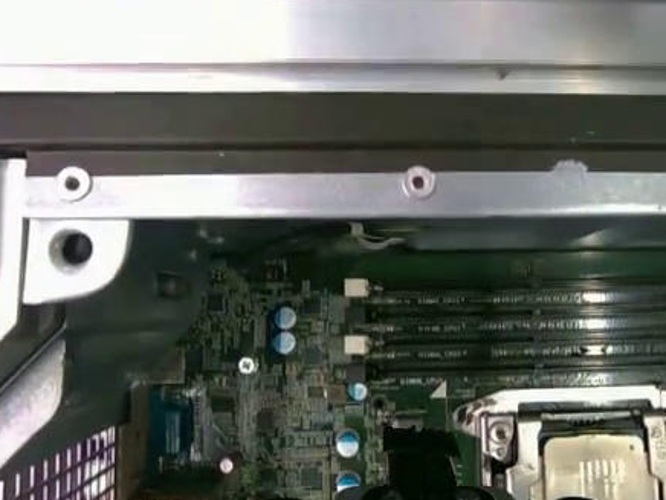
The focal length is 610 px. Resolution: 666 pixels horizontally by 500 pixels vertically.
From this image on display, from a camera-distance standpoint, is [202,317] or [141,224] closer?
[141,224]

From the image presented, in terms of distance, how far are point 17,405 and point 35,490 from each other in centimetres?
6.2

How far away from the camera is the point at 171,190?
0.09 metres

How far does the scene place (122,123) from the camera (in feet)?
0.30

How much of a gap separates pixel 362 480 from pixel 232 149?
17.7 cm

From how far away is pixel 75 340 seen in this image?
0.11 metres

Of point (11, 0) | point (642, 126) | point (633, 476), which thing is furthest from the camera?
point (11, 0)

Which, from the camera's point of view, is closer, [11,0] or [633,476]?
[633,476]

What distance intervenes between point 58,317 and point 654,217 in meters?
0.10

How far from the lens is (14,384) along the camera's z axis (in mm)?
101

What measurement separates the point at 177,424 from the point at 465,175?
178mm

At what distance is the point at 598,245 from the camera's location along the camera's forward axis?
23.1cm

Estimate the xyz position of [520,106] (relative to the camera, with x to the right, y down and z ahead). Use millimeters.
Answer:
(28, -22, 89)

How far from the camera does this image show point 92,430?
0.18 m

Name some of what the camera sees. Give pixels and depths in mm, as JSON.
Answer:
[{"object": "cpu", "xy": [607, 482], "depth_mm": 222}]

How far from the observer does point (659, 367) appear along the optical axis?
23.1 cm

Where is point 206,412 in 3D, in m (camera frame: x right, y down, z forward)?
(-0.048, 0.061, 0.237)

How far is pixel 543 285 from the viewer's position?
0.774ft
